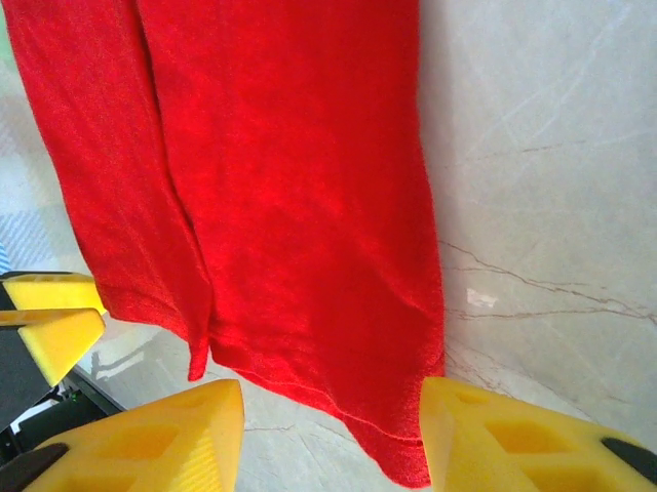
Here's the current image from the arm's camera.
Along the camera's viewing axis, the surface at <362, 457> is fifteen centimetres out.
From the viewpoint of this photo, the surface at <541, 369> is nine centimetres away.
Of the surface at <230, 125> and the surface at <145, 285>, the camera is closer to the surface at <230, 125>.
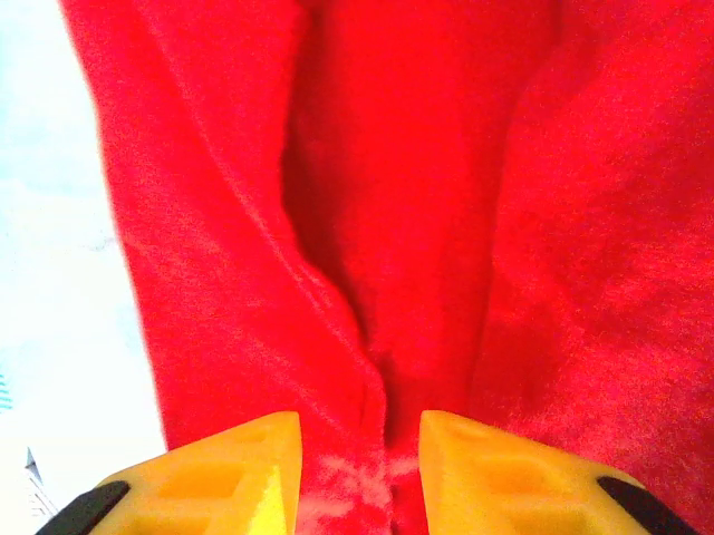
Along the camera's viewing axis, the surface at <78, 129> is twenty centimetres out.
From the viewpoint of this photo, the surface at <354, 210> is eleven centimetres away.
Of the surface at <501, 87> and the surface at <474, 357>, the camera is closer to the surface at <501, 87>.
